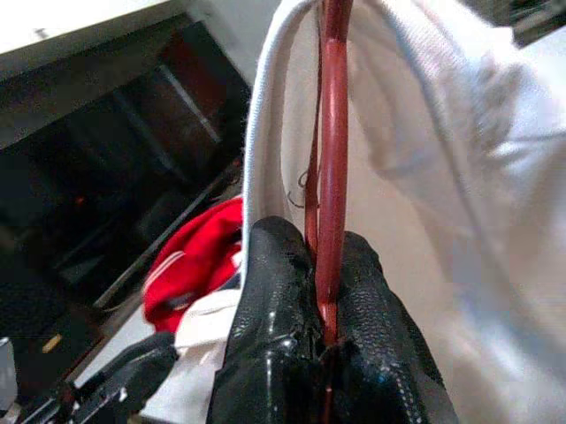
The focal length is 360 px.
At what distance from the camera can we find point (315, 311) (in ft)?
0.207

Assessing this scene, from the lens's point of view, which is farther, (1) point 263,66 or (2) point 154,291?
(2) point 154,291

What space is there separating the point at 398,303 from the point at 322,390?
2.1 centimetres

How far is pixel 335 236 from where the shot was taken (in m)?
0.065

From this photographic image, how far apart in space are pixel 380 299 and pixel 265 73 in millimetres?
59

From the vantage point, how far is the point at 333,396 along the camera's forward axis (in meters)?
0.060

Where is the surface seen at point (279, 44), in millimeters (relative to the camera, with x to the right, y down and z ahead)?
(-1, -39, 85)

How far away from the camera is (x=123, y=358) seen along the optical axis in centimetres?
27.3

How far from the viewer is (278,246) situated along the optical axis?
0.248ft

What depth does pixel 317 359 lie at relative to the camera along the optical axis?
0.188 feet

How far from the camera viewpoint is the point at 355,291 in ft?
0.215

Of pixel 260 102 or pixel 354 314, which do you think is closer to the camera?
pixel 354 314

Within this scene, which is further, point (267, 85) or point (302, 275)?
point (267, 85)

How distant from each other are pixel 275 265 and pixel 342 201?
0.70 inches

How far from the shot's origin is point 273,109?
0.095 metres

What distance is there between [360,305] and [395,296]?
0.40 inches

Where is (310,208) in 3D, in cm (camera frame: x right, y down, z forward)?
(0.7, 0.0, 10.1)
